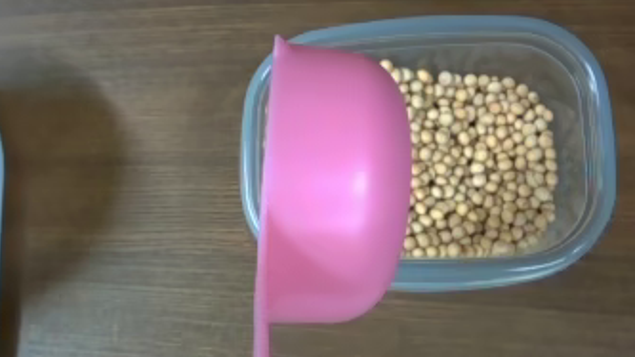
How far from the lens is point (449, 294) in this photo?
334 millimetres

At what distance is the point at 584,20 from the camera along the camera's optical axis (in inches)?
14.07

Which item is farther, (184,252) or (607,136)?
(184,252)

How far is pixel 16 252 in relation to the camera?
0.360m

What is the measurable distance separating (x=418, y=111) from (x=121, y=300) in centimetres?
19.7

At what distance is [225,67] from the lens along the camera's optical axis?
14.60 inches

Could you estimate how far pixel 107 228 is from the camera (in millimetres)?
358

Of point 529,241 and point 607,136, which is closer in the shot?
point 607,136

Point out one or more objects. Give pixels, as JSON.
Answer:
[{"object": "pink scoop", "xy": [328, 193]}]

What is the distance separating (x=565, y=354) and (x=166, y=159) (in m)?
0.242

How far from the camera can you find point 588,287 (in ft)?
1.080

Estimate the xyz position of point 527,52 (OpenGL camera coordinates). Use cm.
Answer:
(9.5, 5.7, -29.3)

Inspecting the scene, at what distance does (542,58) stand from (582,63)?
0.76 inches

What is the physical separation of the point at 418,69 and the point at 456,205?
0.228 feet

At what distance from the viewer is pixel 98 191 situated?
363 millimetres

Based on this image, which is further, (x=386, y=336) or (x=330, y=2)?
(x=330, y=2)

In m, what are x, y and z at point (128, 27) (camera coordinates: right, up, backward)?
(-0.118, 0.094, -0.382)

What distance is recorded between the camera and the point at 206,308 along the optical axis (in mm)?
344
